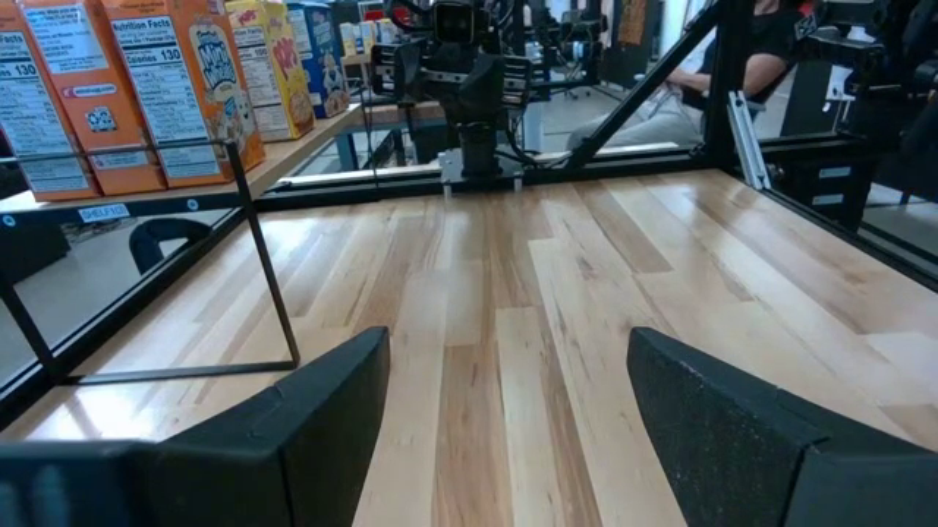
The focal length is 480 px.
1. How far apart are the jaw tips and the orange box @ (69, 30)?
13.4 inches
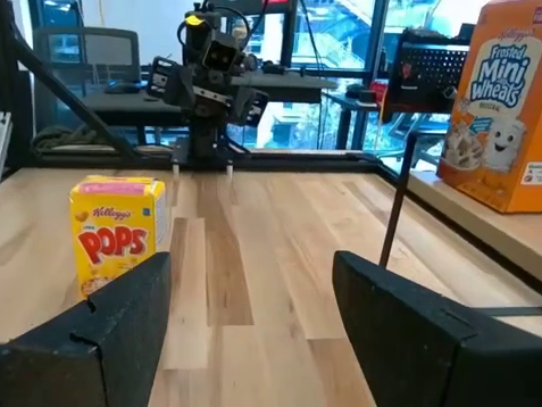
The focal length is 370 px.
2. How far apart are the jaw tips and the box @ (508, 163)?
7.9 inches
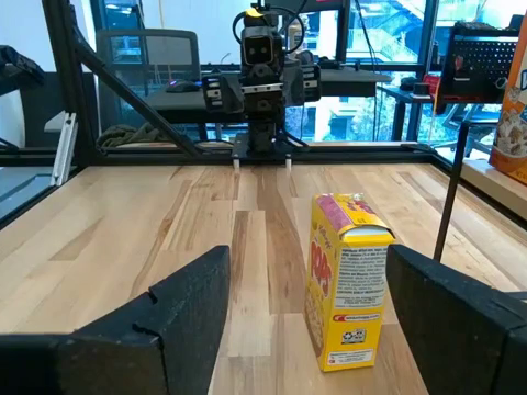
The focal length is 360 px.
3. How far apart are the jaw tips and the box @ (351, 235)?
5.0 inches
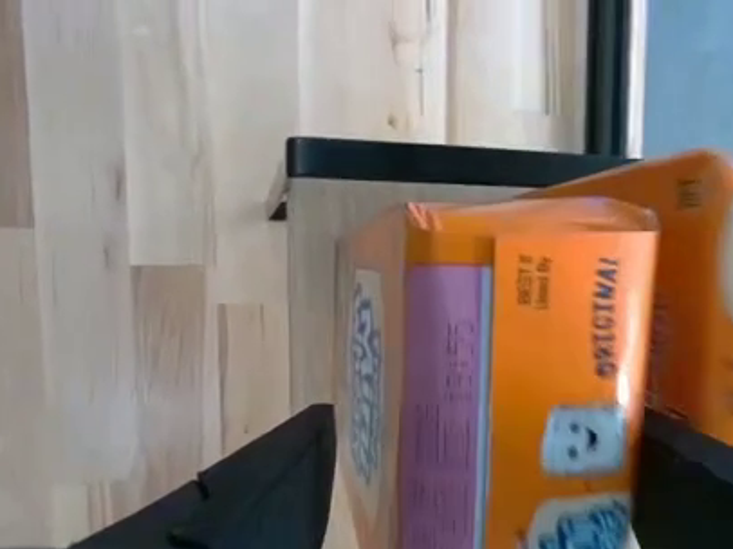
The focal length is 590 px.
4. How far apart are the jaw tips and the orange box @ (495, 291)?
1.4 inches
